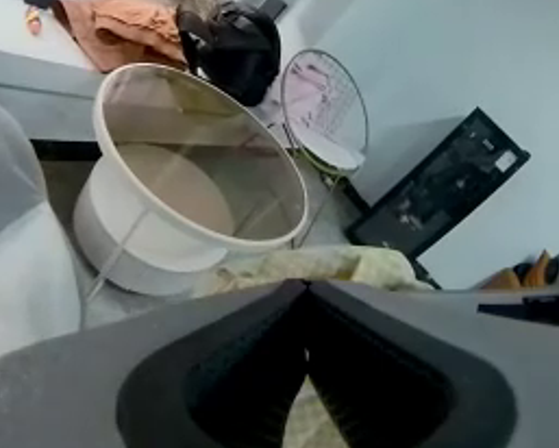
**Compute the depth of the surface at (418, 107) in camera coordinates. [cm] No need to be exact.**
Approx. 198 cm.

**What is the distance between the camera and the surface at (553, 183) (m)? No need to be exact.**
Approx. 1.67 m.

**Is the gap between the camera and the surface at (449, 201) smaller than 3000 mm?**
Yep.

